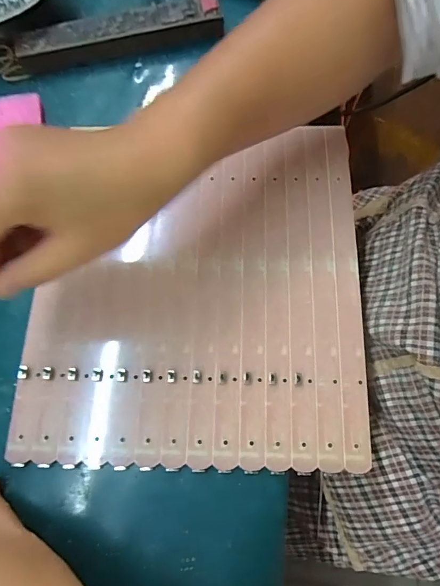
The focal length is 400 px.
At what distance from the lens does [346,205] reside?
33.1 cm

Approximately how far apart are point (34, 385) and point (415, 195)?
0.335 m

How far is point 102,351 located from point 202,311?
3.03 inches

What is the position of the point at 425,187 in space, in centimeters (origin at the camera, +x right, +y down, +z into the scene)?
(17.3, -8.4, 34.5)

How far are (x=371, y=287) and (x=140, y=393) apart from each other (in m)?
0.206

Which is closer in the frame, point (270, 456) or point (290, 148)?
point (270, 456)

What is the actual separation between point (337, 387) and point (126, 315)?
0.523 ft

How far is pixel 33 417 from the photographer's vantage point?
0.269 metres

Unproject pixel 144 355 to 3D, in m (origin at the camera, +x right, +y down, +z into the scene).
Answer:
(-0.053, 0.048, 0.283)

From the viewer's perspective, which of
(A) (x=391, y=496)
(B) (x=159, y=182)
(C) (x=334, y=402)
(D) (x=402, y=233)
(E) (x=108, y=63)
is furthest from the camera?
(E) (x=108, y=63)

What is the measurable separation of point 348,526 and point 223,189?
0.295 meters

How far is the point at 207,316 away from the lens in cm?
29.2

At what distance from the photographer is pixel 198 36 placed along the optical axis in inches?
16.16

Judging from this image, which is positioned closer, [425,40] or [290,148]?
[425,40]

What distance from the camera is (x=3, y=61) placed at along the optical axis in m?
0.428

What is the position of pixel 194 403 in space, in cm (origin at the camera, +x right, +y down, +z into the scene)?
(-1.7, 7.8, 26.7)

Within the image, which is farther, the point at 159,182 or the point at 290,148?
the point at 290,148

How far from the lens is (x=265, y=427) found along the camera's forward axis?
259mm

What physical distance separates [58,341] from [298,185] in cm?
22.4

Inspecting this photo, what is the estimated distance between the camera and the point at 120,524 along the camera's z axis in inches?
9.52

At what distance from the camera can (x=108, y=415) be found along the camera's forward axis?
26.6cm

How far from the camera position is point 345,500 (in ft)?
1.005

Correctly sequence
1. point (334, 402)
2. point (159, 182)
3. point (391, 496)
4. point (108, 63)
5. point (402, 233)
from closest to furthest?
point (159, 182) < point (334, 402) < point (391, 496) < point (402, 233) < point (108, 63)
